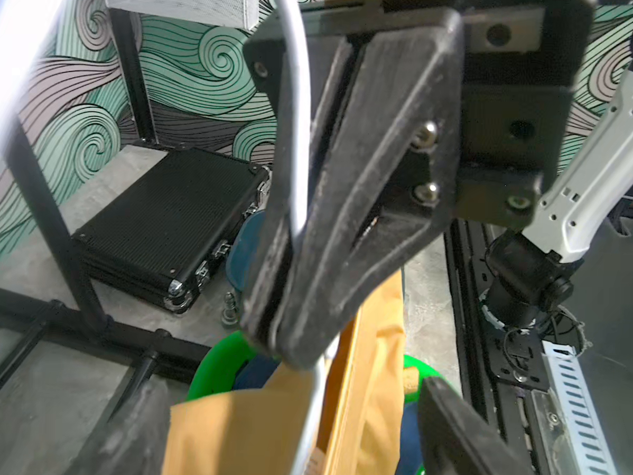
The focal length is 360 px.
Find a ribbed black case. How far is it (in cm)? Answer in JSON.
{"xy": [152, 246], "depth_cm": 51.8}
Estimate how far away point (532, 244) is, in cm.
42.0
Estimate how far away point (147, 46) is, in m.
0.77
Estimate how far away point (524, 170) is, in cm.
11.1
